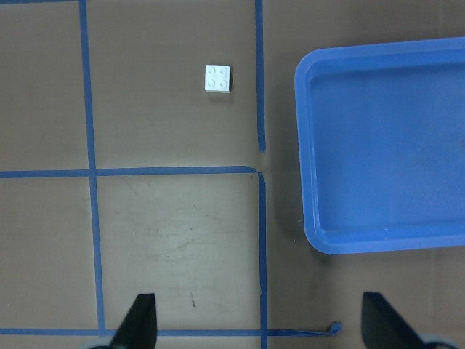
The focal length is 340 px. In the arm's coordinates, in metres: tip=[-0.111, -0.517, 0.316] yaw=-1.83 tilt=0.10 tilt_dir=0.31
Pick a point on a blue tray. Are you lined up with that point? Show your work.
Blue tray: at (381, 107)
Going straight down, the gripper lands at: (257, 209)
Error right in the image ≈ 0.171 m
Error up in the image ≈ 0.138 m
Image right, in the arm's axes = (cos(yaw), sin(yaw)) = (cos(-1.83), sin(-1.83)) = (-0.256, -0.967)
Image up, in the arm's axes = (-sin(yaw), cos(yaw)) = (0.967, -0.256)
Move = error right * image right + error up * image up = 0.171 * (-0.256, -0.967) + 0.138 * (0.967, -0.256) = (0.090, -0.201) m
Target = tip + move = (-0.111, -0.517) + (0.090, -0.201) = (-0.021, -0.718) m
Length of the move = sqrt(0.090^2 + (-0.201)^2) = 0.220 m
Lined up (within 0.02 m)? 0.220 >= 0.02, so no
